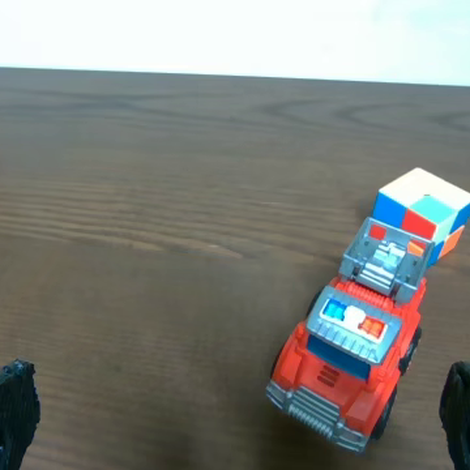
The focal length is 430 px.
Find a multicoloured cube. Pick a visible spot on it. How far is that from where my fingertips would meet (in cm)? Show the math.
Where the fingertips would meet: pixel (228, 386), depth ~ 9.5 cm
Multicoloured cube: pixel (426, 206), depth ~ 29.2 cm
Ahead = object depth - fingertip depth = 29.2 - 9.5 = 19.7 cm
Right of the fingertips ~ 13.4 cm
Down from the fingertips ~ -5.4 cm
Straight-line distance = sqrt(ahead**2 + right**2 + down**2) = sqrt(19.7**2 + 13.4**2 + (-5.4)**2) = 24.4 cm
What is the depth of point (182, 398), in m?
0.24
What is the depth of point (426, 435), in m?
0.23
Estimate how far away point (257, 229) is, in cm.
35.2
